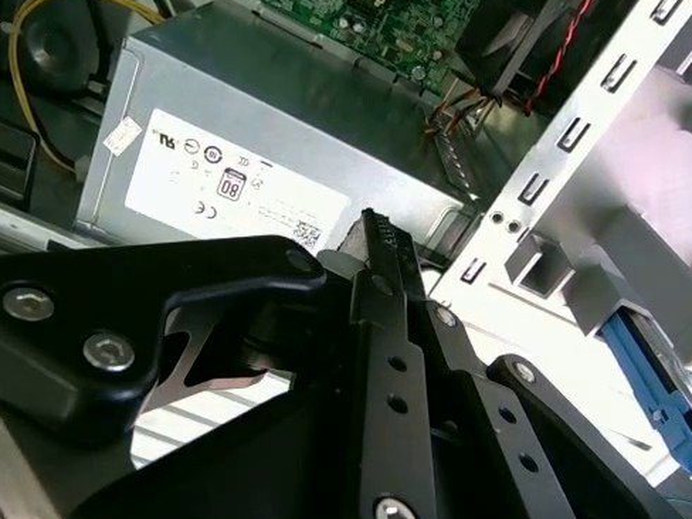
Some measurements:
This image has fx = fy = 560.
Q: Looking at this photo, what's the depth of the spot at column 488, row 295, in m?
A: roughly 0.420 meters
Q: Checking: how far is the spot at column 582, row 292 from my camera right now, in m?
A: roughly 0.401 meters
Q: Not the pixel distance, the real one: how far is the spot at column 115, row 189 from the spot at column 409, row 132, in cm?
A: roughly 13.2 centimeters
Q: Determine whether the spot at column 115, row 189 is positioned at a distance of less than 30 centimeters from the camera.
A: yes
